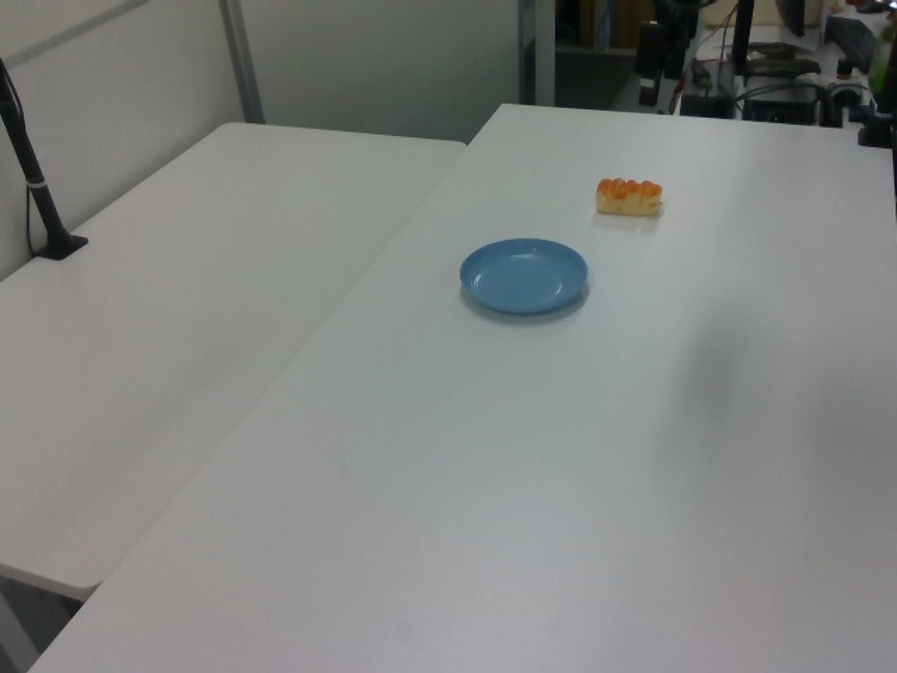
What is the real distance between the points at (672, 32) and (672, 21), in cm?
1.5
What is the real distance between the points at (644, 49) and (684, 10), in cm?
8.9
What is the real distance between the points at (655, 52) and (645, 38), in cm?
1.9
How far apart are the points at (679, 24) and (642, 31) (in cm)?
5.7
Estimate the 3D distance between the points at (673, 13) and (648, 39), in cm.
4.7
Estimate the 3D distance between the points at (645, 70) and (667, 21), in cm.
5.9
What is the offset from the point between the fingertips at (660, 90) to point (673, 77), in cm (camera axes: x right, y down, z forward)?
2.3, -2.4, 2.8
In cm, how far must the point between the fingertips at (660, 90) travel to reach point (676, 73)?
4.4
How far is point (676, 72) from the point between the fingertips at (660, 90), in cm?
4.4
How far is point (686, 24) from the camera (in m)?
1.022
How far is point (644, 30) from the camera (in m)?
0.972
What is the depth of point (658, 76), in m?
1.007
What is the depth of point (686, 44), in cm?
106.4
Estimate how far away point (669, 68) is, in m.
1.097
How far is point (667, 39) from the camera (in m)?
1.003
